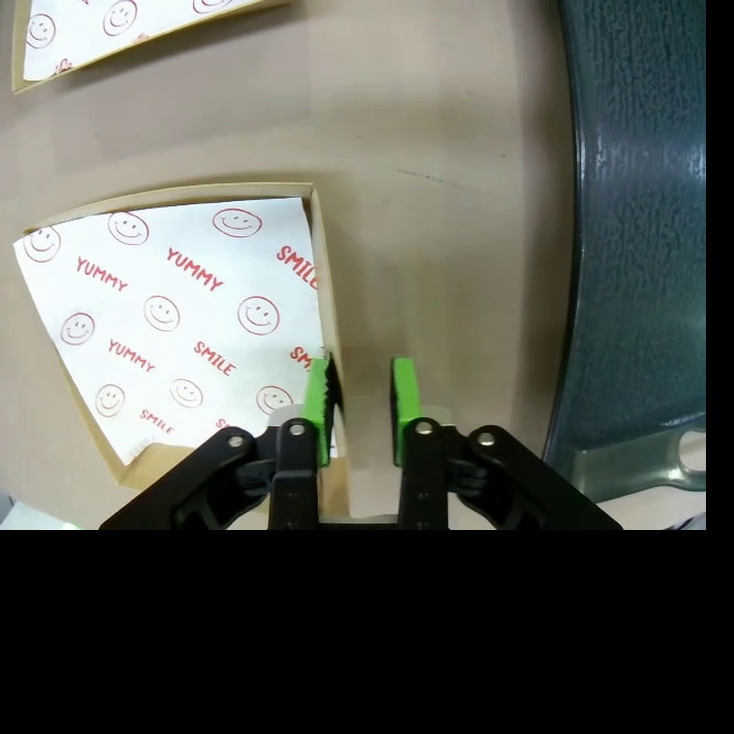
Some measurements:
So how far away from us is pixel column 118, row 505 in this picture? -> 0.228 metres.
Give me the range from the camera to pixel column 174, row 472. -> Roughly 0.080 metres.
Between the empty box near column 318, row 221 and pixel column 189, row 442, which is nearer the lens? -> Closer: the empty box near column 318, row 221
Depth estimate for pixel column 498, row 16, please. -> 0.122 metres from the camera.
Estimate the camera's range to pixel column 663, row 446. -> That's 0.162 metres.
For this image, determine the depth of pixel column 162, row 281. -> About 0.154 metres from the camera.
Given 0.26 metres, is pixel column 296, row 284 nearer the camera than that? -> yes
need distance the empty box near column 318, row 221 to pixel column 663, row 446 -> Looks like 0.222 metres.
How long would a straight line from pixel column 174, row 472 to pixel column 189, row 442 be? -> 0.131 metres
